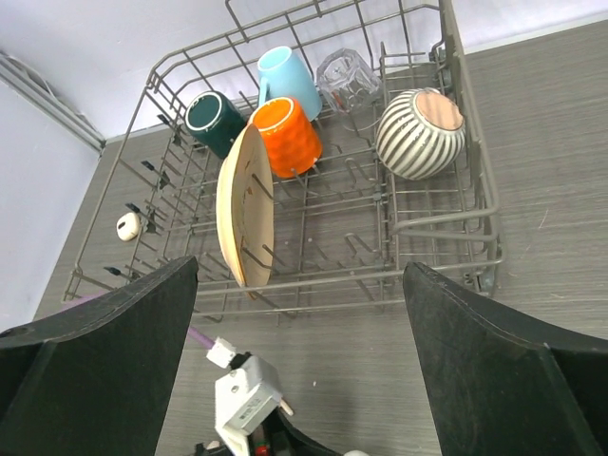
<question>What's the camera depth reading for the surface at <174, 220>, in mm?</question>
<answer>About 673 mm</answer>
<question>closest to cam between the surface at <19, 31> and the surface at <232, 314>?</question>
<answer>The surface at <232, 314></answer>
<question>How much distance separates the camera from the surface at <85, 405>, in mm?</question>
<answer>About 75 mm</answer>
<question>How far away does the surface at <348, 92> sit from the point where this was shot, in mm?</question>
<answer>About 499 mm</answer>
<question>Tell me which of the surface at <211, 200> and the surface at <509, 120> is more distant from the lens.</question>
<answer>The surface at <211, 200></answer>
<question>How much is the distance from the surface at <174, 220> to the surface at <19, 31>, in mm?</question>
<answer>About 468 mm</answer>
